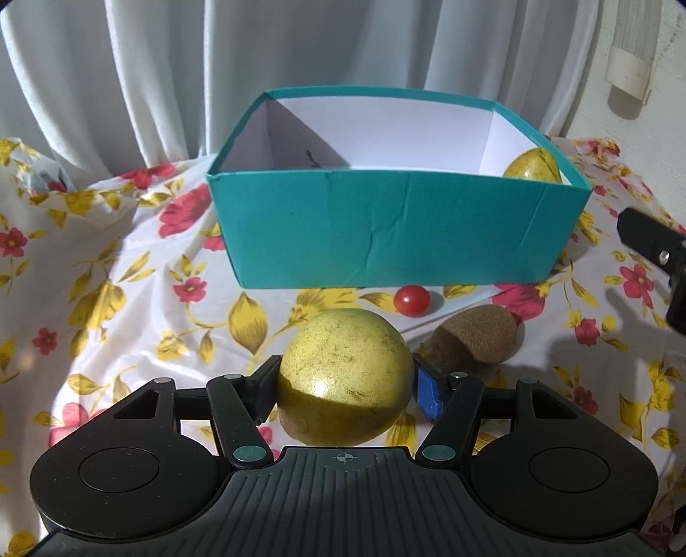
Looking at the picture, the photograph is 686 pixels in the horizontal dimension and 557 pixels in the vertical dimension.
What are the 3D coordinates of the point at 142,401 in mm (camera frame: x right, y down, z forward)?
(-60, 35, 77)

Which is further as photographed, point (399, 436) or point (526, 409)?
point (399, 436)

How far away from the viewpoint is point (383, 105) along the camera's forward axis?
1.082ft

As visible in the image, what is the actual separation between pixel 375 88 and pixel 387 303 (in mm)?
244

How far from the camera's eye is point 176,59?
0.961ft

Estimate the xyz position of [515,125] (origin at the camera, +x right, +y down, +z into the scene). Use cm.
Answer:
(19.3, -17.8, 29.3)

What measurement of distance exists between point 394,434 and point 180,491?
160 millimetres

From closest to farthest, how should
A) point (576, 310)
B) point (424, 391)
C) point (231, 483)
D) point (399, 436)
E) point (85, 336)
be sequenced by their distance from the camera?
point (231, 483) → point (424, 391) → point (399, 436) → point (85, 336) → point (576, 310)

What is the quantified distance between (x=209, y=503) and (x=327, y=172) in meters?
0.170

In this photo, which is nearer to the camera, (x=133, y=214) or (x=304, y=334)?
(x=304, y=334)

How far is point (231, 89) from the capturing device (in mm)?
346

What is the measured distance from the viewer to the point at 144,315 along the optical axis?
0.234m

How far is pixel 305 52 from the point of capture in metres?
0.354

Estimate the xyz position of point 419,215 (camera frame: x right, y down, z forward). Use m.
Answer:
(0.049, -0.045, 0.204)

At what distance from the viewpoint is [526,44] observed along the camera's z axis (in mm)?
381

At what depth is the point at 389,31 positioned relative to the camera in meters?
0.355

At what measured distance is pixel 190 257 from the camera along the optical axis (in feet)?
0.921

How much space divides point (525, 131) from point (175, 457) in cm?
37.8

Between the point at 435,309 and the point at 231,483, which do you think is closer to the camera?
the point at 231,483

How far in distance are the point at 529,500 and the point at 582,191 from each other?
0.233 metres

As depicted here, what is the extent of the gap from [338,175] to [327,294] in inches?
4.21

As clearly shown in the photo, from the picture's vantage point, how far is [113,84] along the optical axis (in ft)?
0.950

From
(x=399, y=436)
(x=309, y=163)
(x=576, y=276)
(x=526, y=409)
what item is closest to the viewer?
(x=526, y=409)
